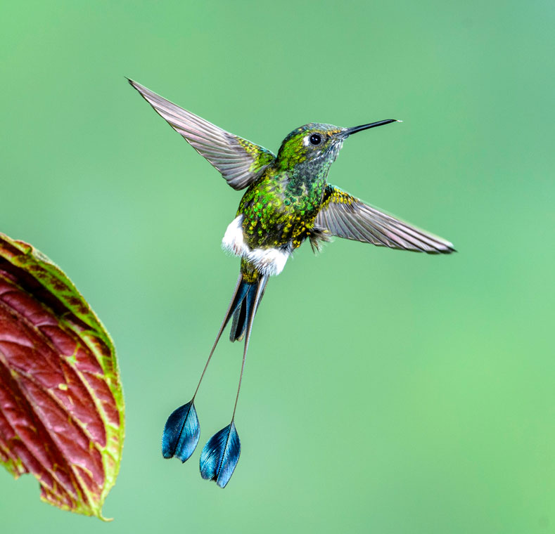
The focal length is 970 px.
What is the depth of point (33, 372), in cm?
21.1
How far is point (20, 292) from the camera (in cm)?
21.0
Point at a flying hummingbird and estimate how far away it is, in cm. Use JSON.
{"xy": [272, 237], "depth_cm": 27.9}
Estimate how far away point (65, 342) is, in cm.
21.2
